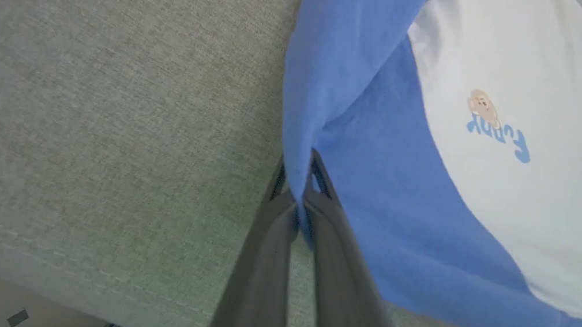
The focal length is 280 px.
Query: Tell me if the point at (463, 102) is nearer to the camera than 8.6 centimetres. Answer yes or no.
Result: no
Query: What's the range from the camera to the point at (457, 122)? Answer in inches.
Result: about 7.6 inches
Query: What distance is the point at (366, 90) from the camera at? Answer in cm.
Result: about 16.0 centimetres
